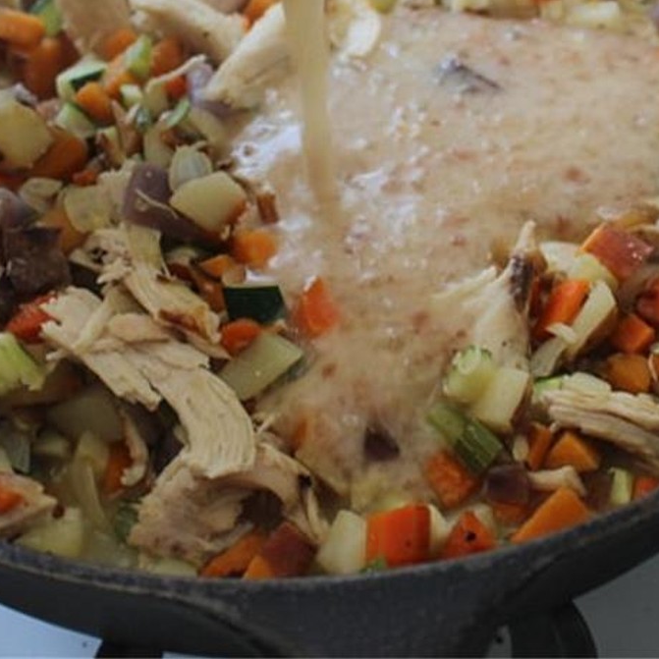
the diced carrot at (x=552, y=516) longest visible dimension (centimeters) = 1.8
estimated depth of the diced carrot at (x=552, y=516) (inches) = 22.5
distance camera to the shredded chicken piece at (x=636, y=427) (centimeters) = 57.9
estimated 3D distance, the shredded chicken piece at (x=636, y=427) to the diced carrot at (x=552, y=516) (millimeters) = 28
